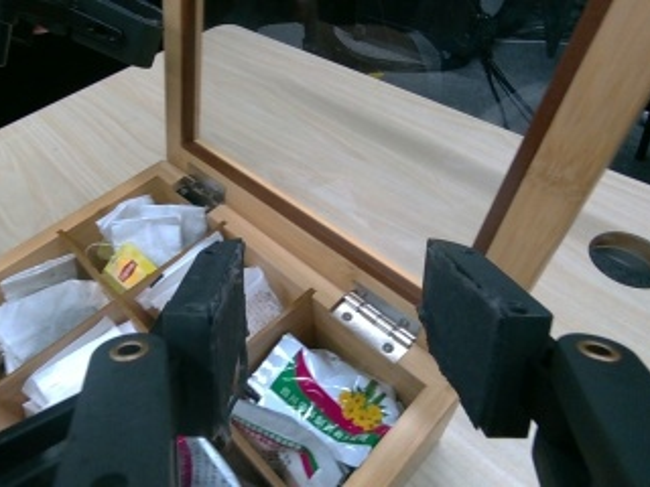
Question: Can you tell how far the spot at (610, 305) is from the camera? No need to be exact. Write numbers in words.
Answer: two hundred ninety-two millimetres

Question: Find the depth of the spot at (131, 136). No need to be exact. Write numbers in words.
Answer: four hundred thirty-three millimetres

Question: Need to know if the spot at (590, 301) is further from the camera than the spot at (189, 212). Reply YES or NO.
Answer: YES

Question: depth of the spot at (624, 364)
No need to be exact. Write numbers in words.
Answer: sixty-five millimetres

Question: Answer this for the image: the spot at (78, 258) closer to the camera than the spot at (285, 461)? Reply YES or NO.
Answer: NO

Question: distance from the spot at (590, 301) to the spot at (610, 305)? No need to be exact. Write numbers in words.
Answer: twelve millimetres

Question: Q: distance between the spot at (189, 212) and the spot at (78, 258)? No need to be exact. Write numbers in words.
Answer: sixty-eight millimetres

